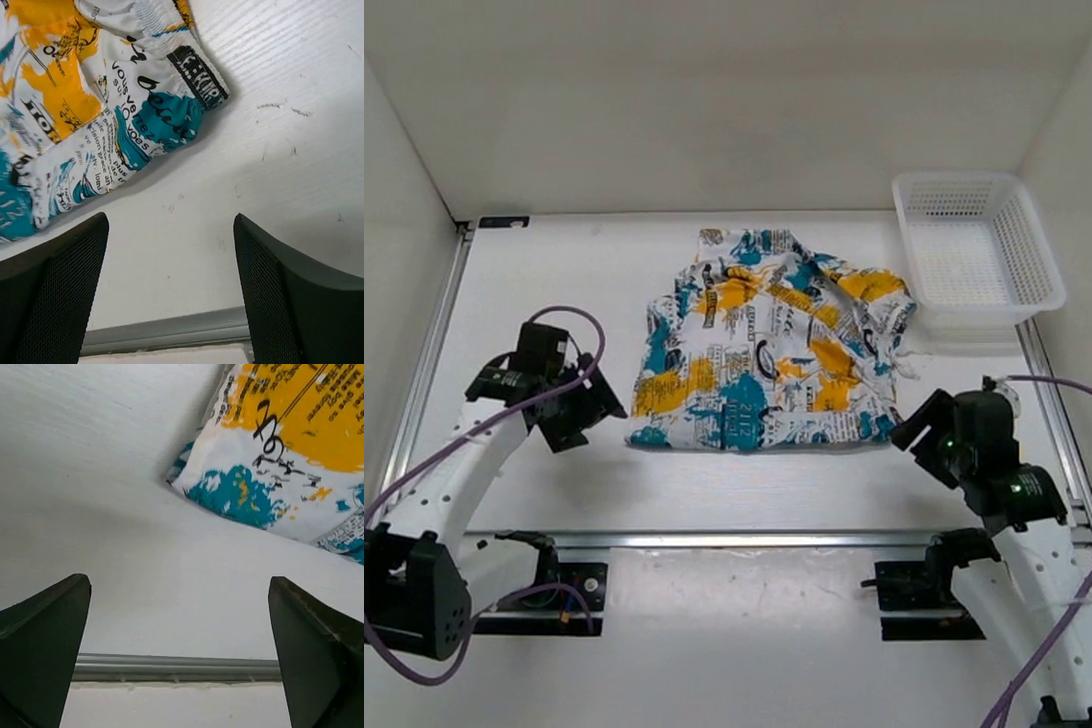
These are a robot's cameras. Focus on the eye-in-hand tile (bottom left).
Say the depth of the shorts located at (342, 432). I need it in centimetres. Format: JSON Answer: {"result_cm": 21.8}
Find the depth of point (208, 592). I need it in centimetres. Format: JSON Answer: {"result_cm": 28.9}
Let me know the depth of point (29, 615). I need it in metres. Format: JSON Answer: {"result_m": 0.101}
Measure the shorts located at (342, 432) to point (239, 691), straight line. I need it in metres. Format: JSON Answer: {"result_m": 0.265}
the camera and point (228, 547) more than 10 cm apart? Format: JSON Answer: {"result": true}
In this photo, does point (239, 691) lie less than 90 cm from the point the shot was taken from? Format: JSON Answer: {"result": true}
